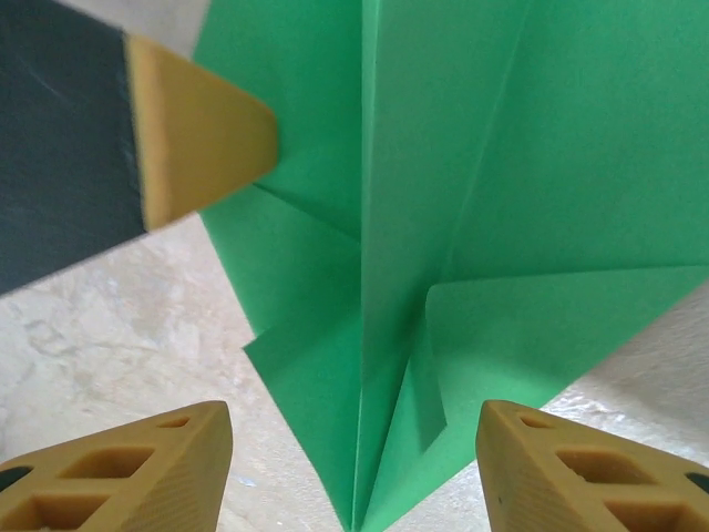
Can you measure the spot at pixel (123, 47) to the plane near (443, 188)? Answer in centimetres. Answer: 7.1 cm
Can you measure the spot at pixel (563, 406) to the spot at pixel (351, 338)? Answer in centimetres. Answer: 5.8 cm
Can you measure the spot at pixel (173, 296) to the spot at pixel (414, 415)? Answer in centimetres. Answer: 12.0 cm
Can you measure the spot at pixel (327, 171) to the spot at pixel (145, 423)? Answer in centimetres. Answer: 7.4 cm
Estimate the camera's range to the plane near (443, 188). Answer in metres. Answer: 0.105 m
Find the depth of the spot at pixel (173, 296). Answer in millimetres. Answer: 183 mm
